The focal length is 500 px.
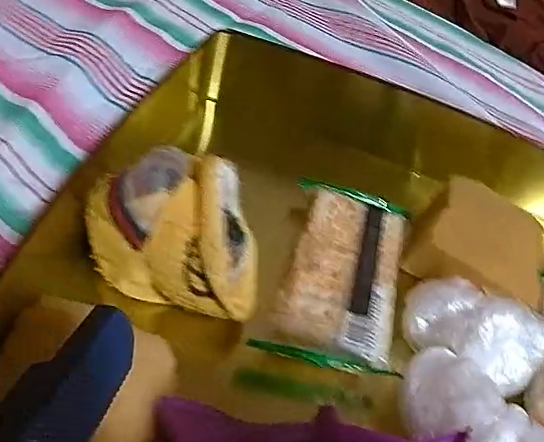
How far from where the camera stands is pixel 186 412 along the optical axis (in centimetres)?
16.0

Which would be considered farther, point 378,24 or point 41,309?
point 378,24

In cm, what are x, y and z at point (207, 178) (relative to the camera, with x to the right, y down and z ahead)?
(-2.4, -1.5, 18.5)

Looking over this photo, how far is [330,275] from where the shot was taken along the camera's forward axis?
0.684 ft

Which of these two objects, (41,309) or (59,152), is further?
(59,152)

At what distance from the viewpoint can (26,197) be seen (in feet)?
0.734

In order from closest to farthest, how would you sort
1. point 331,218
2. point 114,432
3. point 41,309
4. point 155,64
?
point 114,432
point 41,309
point 331,218
point 155,64

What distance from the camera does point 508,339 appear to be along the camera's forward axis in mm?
192

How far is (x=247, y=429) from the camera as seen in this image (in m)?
0.154

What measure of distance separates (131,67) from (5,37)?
0.331 feet

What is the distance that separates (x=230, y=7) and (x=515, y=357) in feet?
1.059

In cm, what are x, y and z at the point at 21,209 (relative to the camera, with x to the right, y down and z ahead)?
(-12.1, -0.2, 21.9)

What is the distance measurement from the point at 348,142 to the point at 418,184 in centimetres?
4.9

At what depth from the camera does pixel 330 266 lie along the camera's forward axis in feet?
0.697

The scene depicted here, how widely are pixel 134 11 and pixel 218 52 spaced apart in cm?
10.9

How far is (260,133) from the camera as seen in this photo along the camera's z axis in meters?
0.288

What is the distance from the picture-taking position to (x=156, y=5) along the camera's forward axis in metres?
0.346

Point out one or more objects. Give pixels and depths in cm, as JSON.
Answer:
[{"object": "yellow pouch", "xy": [173, 237], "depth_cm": 18.0}, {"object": "gold tray", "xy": [425, 115], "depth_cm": 26.7}, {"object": "tan block", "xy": [474, 245], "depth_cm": 22.4}, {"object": "rice cracker pack", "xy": [344, 277], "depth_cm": 20.9}]
